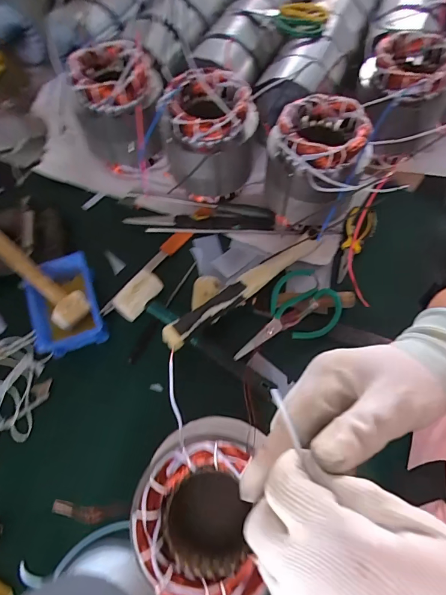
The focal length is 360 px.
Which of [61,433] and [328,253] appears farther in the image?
[328,253]

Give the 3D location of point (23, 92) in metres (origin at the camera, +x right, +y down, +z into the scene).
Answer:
(-0.435, -0.446, 0.791)

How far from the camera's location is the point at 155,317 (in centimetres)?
57.4

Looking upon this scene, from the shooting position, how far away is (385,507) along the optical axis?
165mm

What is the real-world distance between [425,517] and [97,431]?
49.5 centimetres

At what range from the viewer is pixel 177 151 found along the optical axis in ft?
1.91

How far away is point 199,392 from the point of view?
59.2 cm

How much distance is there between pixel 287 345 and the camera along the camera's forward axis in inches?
21.86

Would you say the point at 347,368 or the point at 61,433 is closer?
the point at 347,368

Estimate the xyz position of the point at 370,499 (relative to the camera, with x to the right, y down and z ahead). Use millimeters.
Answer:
(68, 94, 168)

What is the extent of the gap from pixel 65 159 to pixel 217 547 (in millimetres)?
705

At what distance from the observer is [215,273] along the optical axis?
0.63 m

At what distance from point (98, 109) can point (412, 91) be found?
49.9cm

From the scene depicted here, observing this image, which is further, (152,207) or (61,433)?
(152,207)

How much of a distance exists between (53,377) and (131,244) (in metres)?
0.26

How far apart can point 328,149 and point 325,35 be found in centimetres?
32.4

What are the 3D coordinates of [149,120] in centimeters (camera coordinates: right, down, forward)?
(-12.2, -29.6, 60.8)

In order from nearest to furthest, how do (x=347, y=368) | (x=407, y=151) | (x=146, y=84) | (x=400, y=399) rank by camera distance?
(x=400, y=399)
(x=347, y=368)
(x=146, y=84)
(x=407, y=151)

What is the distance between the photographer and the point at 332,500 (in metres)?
0.17

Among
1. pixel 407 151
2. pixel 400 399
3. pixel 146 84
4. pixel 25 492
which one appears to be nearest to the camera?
pixel 400 399

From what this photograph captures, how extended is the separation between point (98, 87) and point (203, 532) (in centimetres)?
65.3

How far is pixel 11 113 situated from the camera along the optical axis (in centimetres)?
80.0

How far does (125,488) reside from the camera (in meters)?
0.54
